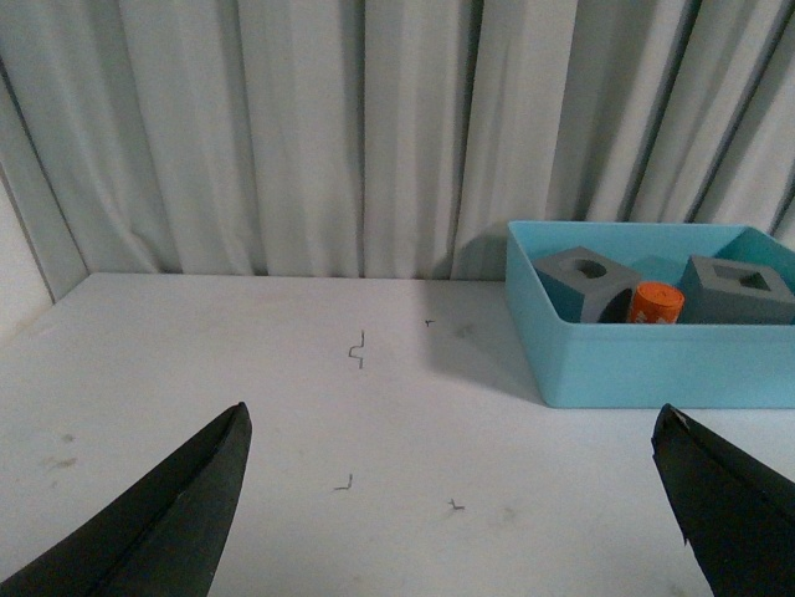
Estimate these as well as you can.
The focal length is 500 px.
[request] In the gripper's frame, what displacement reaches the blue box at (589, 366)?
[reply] 16.4cm right / 19.9cm down / 28.0cm forward
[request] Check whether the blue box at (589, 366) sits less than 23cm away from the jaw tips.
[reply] no
